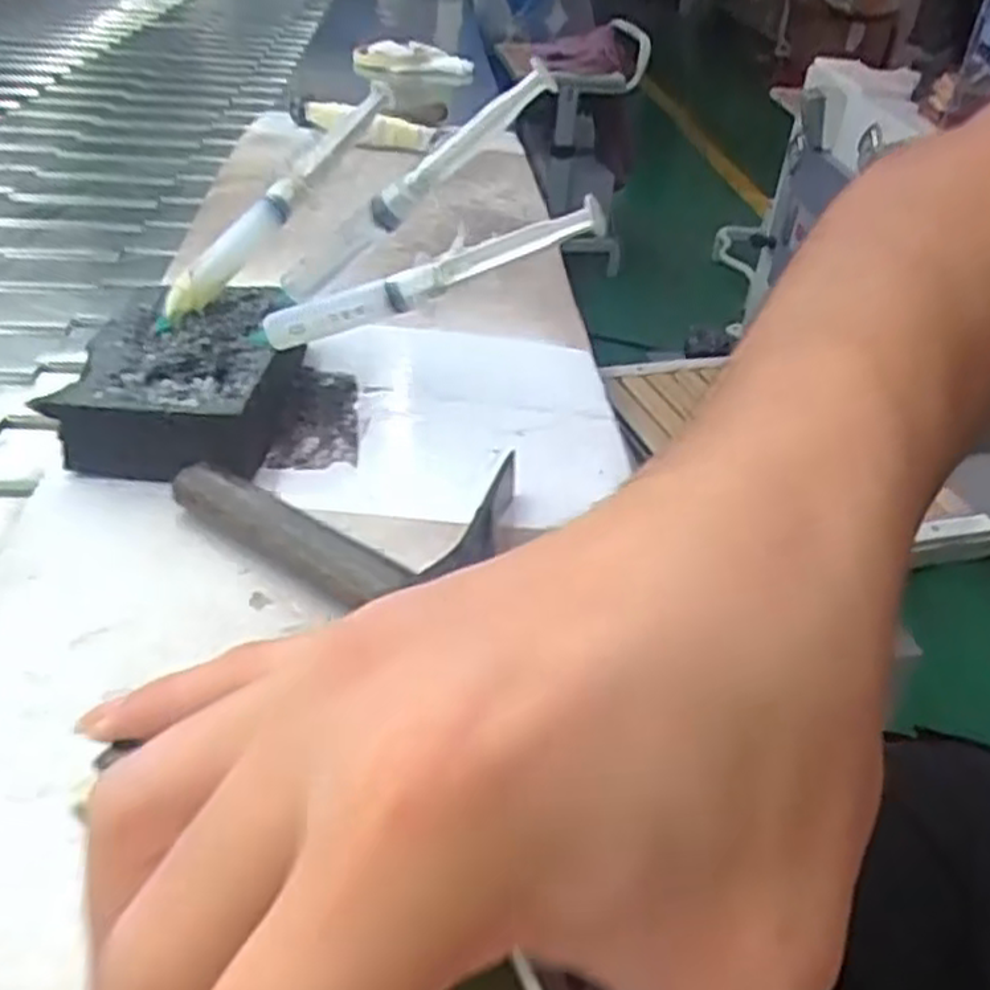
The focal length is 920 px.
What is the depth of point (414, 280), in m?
0.371
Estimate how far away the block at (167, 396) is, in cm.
41.1
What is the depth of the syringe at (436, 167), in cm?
40.2
